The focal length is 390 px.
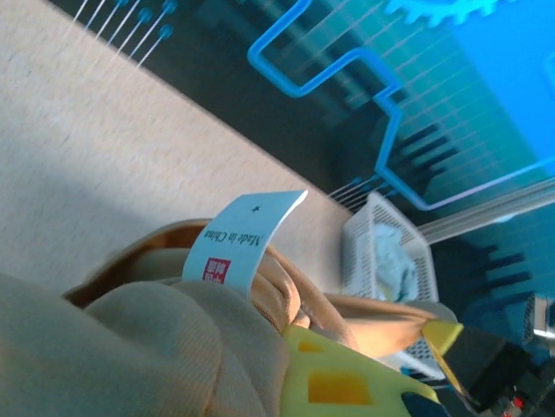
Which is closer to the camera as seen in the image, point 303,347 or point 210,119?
point 303,347

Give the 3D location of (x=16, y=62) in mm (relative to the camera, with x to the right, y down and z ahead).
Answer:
(-338, -189, 490)

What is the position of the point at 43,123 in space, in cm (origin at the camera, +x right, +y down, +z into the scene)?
(-29.9, -10.9, 48.6)

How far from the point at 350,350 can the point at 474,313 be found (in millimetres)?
911

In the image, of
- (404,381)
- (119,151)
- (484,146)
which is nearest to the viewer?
(404,381)

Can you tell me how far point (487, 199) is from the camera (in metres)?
0.909

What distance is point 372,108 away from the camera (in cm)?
70.9

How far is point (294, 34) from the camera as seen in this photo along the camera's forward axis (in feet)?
1.957

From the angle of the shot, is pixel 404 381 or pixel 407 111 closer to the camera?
pixel 404 381

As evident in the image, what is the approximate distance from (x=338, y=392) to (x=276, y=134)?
0.719 meters

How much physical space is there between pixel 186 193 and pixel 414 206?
581 millimetres

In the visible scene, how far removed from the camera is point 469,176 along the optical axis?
847 millimetres

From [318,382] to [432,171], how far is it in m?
0.846

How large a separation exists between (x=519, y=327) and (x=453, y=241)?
0.247 meters

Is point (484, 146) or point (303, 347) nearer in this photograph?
point (303, 347)

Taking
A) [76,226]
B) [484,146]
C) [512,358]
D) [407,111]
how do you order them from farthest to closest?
[484,146], [407,111], [76,226], [512,358]

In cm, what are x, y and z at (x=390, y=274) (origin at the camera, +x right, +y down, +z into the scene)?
(25.8, 15.1, 89.1)

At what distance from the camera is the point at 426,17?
56.8 centimetres

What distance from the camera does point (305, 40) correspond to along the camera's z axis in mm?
604

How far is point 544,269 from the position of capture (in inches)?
31.45

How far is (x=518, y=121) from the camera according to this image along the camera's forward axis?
0.719 m

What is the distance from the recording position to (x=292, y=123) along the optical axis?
745 millimetres

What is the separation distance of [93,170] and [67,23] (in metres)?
0.244
